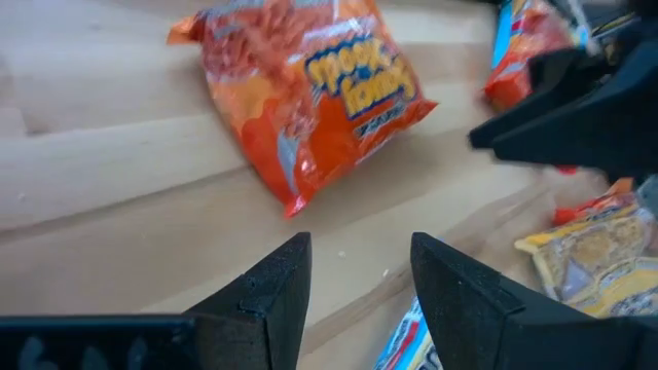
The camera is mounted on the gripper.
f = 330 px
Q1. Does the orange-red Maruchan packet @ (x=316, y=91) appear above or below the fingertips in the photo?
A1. In the photo, the orange-red Maruchan packet @ (x=316, y=91) is above the fingertips.

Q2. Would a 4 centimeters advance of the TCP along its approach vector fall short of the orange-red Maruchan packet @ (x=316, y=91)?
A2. Yes

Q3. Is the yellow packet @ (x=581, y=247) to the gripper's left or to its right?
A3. Easy: right.

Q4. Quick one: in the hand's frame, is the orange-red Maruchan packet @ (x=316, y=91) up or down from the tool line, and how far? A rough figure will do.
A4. You'd move 4 centimeters up.

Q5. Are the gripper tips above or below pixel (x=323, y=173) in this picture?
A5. In the picture, the gripper tips are below pixel (x=323, y=173).

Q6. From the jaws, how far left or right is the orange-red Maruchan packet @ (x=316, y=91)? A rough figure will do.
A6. Close to 2 centimeters to the left.

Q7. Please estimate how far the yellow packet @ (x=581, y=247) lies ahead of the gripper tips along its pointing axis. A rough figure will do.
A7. The yellow packet @ (x=581, y=247) is 15 centimeters ahead.

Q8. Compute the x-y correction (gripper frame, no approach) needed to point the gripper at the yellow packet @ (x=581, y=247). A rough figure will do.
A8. Shift 20 centimeters to the right and 9 centimeters down.

